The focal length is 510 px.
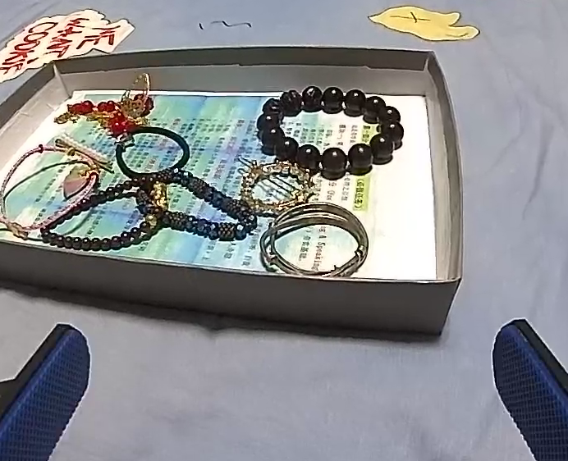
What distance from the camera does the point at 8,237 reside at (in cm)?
26.2

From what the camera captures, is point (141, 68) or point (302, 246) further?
point (141, 68)

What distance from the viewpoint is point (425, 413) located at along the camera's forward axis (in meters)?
0.176

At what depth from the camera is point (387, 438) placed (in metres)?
0.172

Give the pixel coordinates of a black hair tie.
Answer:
(151, 152)

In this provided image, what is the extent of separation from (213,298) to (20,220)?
14.6cm

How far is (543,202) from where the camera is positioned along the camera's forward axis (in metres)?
0.248

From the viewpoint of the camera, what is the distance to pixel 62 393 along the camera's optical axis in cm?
9.2

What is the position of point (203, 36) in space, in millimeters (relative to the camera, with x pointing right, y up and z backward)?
(-73, 173, -427)

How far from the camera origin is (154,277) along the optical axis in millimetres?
205

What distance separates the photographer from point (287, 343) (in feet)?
0.667

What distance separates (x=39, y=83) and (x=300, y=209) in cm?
24.2

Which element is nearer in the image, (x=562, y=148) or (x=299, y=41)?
(x=562, y=148)

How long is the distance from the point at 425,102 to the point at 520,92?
0.080m

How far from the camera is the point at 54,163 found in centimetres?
31.1

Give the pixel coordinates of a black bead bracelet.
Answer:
[330, 134]

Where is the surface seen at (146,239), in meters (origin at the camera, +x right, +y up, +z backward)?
(-0.071, -0.005, -0.256)

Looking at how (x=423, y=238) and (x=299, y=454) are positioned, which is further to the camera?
(x=423, y=238)

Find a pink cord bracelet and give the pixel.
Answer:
[38, 187]

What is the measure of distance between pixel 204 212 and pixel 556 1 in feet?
1.494

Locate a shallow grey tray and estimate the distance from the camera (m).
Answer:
(194, 285), 0.204 m
